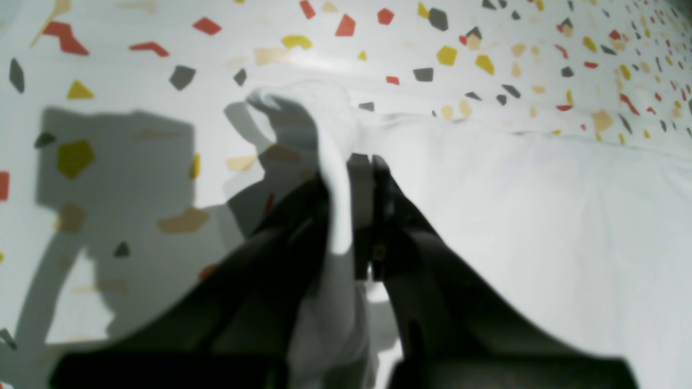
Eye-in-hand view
Is the surface at (12,195) located more distant from the camera compared to the surface at (110,33)? Reply YES or NO.
Answer:
NO
What's the z-distance of the surface at (150,337) from the camera?
Answer:
4.9 cm
How far back from the lens is the surface at (88,32)?
Answer:
12.1 cm
camera to the surface at (497,365) distance pls
Answer:
3.9 cm
